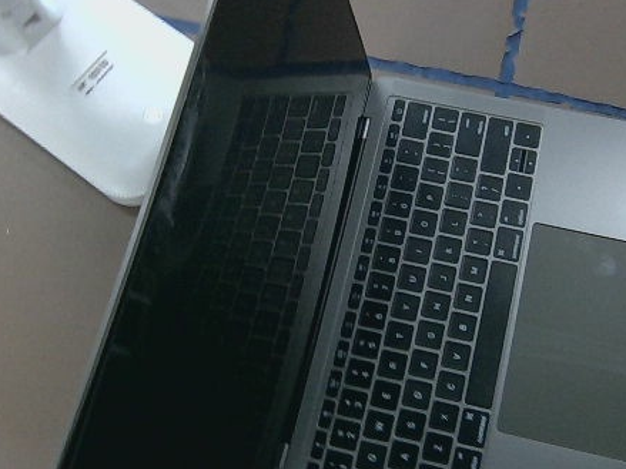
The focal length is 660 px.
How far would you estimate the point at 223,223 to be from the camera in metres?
0.271

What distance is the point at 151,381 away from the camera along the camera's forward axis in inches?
9.28

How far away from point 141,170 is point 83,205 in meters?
0.050

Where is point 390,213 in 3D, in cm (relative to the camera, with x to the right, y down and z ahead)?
(5.0, -1.4, 43.2)

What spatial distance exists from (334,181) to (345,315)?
8.4 cm

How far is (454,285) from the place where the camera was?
415 millimetres

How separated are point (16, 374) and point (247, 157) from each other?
24.5 cm

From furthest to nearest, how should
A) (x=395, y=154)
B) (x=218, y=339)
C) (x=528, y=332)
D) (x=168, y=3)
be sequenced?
(x=168, y=3) → (x=395, y=154) → (x=528, y=332) → (x=218, y=339)

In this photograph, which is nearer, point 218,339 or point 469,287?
point 218,339

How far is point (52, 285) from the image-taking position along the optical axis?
0.442 metres

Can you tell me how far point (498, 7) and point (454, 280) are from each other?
0.207 meters

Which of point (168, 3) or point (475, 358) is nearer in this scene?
point (475, 358)

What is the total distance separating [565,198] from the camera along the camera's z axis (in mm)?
425

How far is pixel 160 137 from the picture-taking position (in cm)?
44.7

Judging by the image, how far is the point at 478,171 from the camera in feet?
1.428

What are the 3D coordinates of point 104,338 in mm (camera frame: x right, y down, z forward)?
(-63, 32, 205)

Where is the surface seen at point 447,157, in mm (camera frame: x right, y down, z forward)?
(89, -51, 440)

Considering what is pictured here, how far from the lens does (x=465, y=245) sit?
1.381 ft

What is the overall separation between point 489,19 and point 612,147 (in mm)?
128

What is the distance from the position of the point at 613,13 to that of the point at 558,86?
0.238ft

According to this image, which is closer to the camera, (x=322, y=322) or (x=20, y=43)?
(x=322, y=322)

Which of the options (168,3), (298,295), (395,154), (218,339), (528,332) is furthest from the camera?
(168,3)

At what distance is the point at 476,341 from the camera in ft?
1.320
